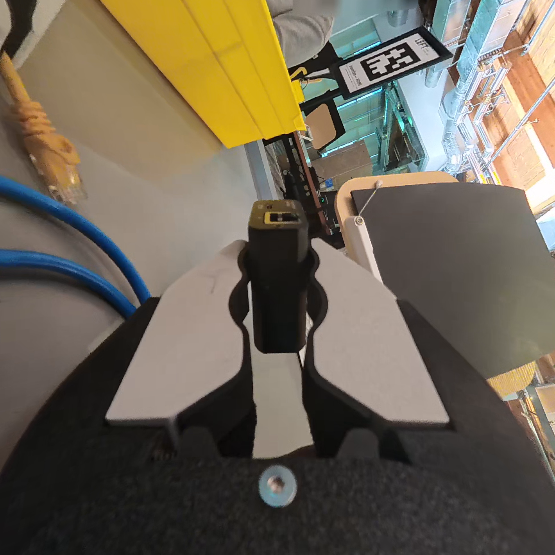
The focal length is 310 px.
Which lies at the greater depth: the spot at (185, 303) or the orange plug located at (45, 145)?
The orange plug located at (45, 145).
i need the depth for the marker sign located at (389, 62)
About 0.957 m.
Estimate the camera's range to the spot at (259, 374).
About 0.291 m.
Depth comparison between the black switch located at (277, 281) and the dark panel located at (454, 278): which is farther?
The dark panel.
Which one is less deep in the scene, the spot at (245, 98) or the yellow bin located at (198, 14)?
The yellow bin located at (198, 14).
Work out how far the spot at (348, 76) is from the camera's viewpoint.
About 1.000 m.
What is the true 3D distance from the black switch located at (277, 281) to the dark panel located at (454, 278)?
About 0.419 m.
Please compare the spot at (92, 255) and the spot at (307, 372) and say which is nearer to the camera.
The spot at (307, 372).
